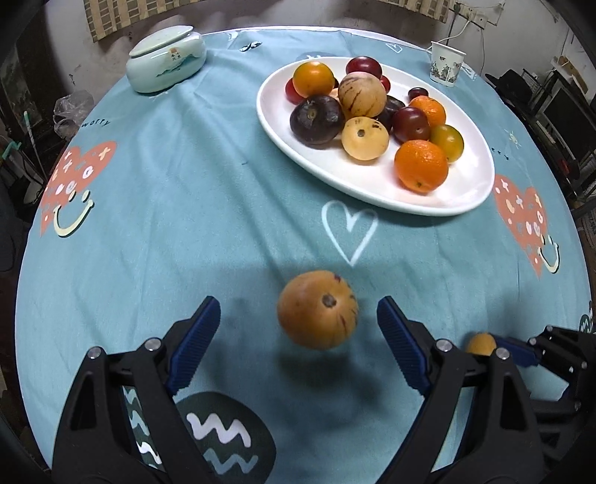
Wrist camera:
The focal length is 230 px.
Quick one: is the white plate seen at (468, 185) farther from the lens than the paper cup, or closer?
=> Closer.
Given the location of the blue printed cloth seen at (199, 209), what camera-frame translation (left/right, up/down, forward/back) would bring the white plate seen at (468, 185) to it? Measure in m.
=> 0.238 meters left / 0.028 meters down / 0.009 meters back.
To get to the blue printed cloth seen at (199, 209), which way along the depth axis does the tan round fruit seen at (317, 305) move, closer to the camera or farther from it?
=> Farther.
